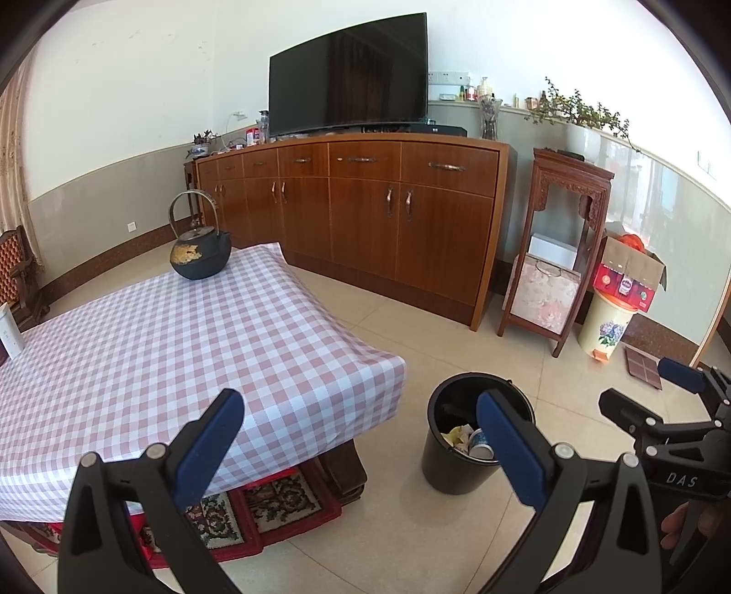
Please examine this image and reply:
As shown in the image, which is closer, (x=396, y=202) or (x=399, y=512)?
(x=399, y=512)

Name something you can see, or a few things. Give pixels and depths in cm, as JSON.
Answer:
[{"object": "checked cloth", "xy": [183, 339], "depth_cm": 36.7}, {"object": "black iron teapot", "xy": [200, 257], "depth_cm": 49.4}]

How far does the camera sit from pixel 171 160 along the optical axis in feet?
6.545

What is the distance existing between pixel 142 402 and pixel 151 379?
0.042 meters

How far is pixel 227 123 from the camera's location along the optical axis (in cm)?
200.6

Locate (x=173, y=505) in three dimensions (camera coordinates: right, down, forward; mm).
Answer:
(-44, 47, 44)

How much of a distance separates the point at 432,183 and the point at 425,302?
1.712ft

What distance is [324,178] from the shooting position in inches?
48.66

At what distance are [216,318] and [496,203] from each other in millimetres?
926

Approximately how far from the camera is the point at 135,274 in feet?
5.722

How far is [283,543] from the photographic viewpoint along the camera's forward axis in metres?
0.458

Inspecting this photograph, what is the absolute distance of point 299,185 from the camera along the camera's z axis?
134.2cm

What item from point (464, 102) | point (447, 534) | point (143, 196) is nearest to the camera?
point (447, 534)

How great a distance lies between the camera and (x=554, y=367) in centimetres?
91.4

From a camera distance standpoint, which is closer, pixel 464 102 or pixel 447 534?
pixel 447 534

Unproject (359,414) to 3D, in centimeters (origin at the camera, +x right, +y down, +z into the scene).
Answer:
(0.3, 13.3, 34.4)

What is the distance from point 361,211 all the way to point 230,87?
214.6 centimetres

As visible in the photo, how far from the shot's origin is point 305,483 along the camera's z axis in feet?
1.679
